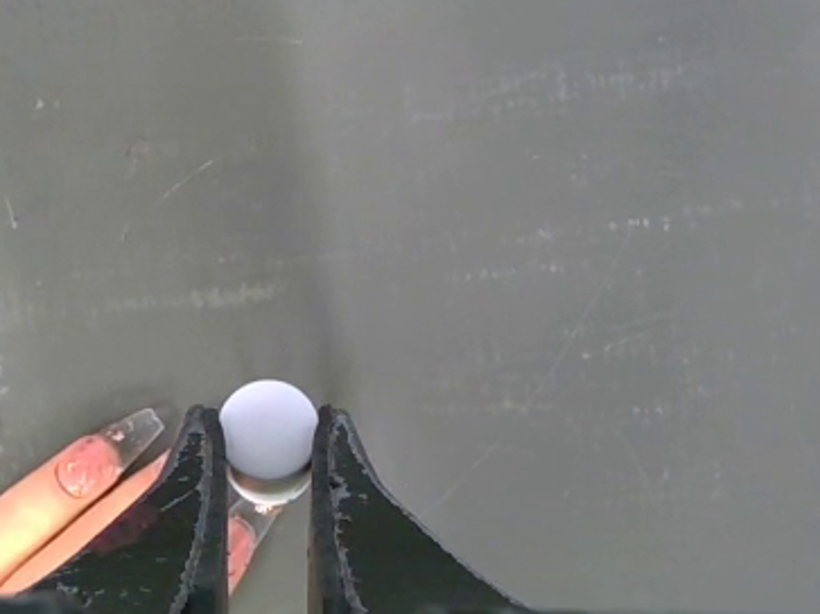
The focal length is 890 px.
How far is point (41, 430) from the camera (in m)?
0.187
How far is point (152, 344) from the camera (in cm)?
18.3
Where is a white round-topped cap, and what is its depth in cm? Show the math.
Location: (269, 418)
Opposite edges: (261, 382), (280, 478)
Span in pixels = √((280 − 261)² + (478 − 382)²) = 98 px
True span ≈ 1.4 cm
Depth = focal length × true span / span in pixels = 890 × 1.4 / 98 = 12.7 cm
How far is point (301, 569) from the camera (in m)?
0.186
